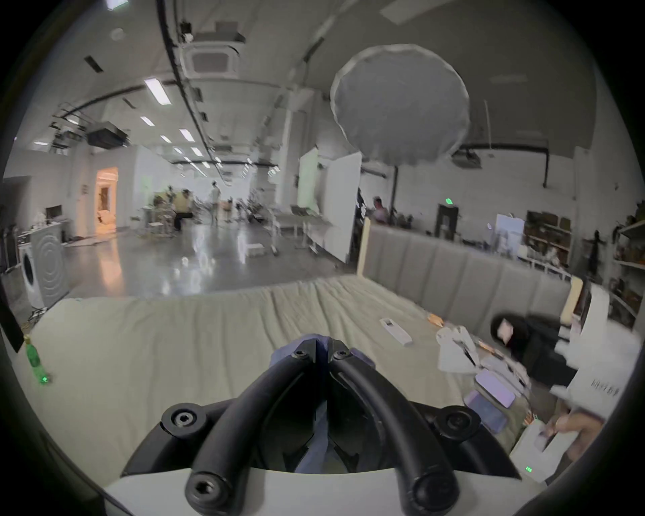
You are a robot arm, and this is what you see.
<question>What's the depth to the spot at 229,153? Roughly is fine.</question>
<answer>629 cm</answer>
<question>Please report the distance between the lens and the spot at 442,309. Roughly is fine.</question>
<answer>74 cm</answer>
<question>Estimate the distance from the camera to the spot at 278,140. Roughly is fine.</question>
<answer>620 cm</answer>
